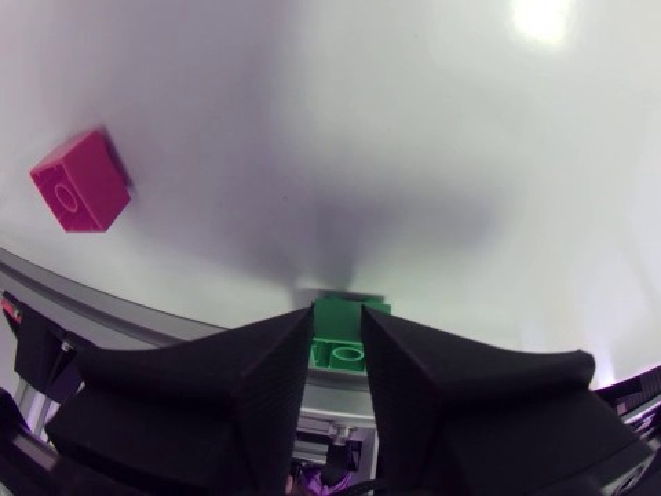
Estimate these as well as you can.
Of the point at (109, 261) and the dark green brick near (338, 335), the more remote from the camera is the point at (109, 261).
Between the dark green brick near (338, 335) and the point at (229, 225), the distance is 57 millimeters.
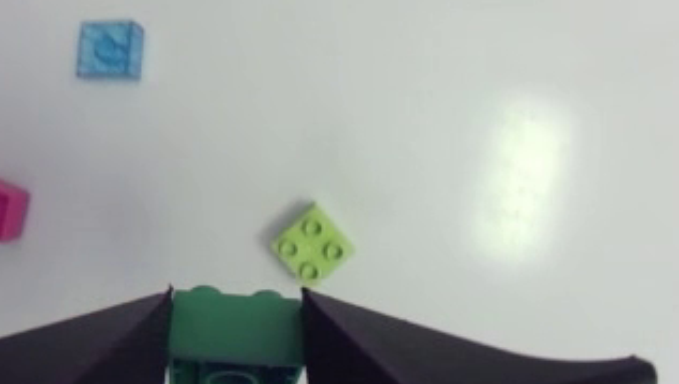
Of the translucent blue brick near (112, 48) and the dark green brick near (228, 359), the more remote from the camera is the translucent blue brick.
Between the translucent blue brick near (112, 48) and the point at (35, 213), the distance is 115 millimeters.
